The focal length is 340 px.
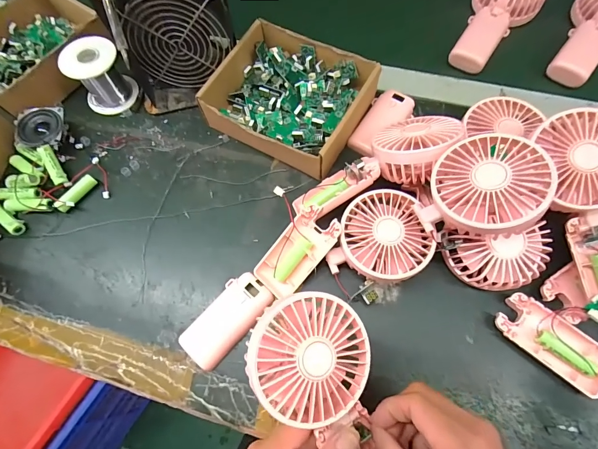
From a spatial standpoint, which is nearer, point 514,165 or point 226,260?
point 514,165

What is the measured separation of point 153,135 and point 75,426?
0.617 meters

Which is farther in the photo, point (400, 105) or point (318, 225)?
point (400, 105)

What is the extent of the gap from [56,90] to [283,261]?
1.197ft

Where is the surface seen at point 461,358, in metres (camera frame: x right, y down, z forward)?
(0.152, 0.125, 0.318)

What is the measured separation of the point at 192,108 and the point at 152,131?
0.188 ft

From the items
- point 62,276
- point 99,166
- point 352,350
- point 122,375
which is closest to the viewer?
point 352,350

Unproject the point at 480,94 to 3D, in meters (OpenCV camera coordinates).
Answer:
(0.226, -0.161, 0.422)

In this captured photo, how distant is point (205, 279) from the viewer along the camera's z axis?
1.159 ft

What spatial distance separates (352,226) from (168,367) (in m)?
0.224

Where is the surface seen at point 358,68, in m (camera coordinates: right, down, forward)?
(0.069, -0.179, 0.392)

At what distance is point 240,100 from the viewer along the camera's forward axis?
1.356 ft

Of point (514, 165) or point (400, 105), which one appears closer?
point (514, 165)

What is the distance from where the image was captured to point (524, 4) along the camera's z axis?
0.441 meters

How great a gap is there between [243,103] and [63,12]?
0.324 metres

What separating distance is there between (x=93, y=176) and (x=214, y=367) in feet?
0.846

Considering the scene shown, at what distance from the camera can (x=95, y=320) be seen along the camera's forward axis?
34.1 cm

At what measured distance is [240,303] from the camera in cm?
32.6

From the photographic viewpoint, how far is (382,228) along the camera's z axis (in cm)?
31.8

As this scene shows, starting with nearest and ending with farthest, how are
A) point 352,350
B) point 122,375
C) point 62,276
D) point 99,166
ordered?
point 352,350, point 122,375, point 62,276, point 99,166

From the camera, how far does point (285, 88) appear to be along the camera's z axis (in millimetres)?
416

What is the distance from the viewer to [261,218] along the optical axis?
37.8cm

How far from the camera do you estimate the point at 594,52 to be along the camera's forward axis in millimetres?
414
